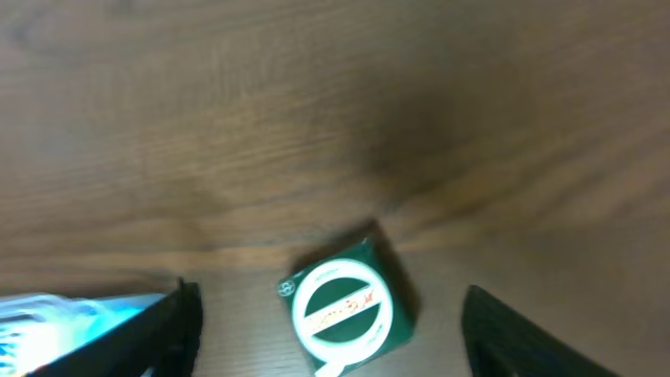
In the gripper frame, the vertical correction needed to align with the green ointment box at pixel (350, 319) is 3.0 inches down.
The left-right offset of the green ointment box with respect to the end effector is 0.4 inches right.
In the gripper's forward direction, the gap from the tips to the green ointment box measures 2.8 inches.
